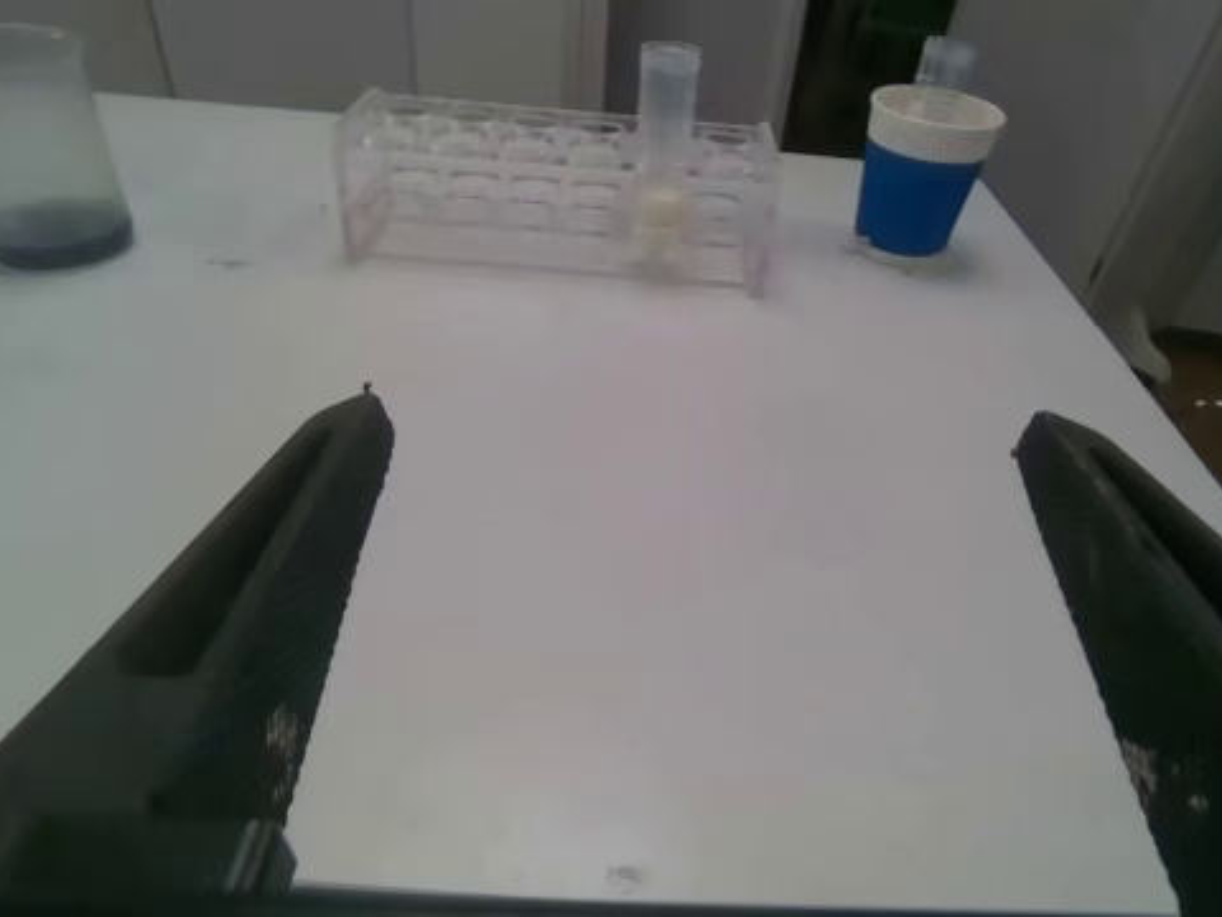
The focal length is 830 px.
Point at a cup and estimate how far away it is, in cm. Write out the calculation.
Position in the image: (933, 126)
Edge pixels: (919, 256), (940, 89)
Size in pixels = √((940 - 919)² + (256 - 89)²) = 168 px
Real size ≈ 9.7 cm
Distance from the camera = focal length × real size / size in pixels = 830 × 9.7 / 168 = 47.9 cm
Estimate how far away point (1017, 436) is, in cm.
39.1
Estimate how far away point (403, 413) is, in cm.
36.7
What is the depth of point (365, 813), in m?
0.229
